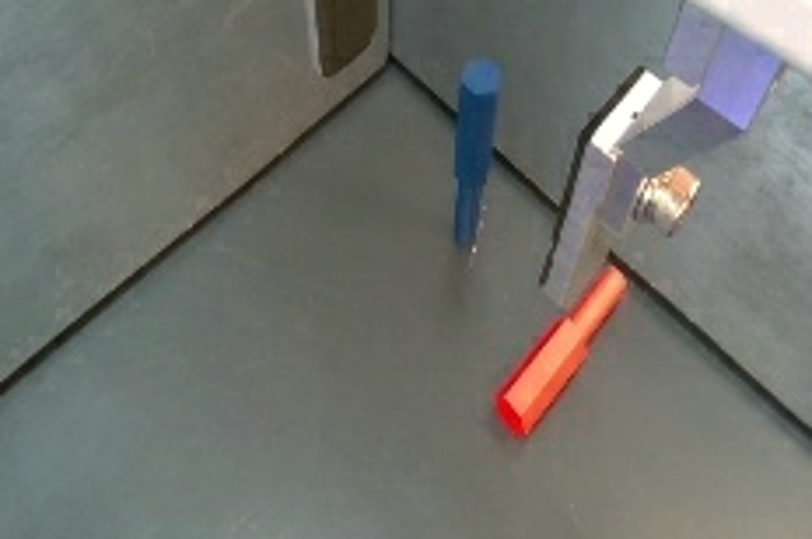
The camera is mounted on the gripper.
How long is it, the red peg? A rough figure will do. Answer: 99 mm
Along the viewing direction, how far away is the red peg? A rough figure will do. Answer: 302 mm
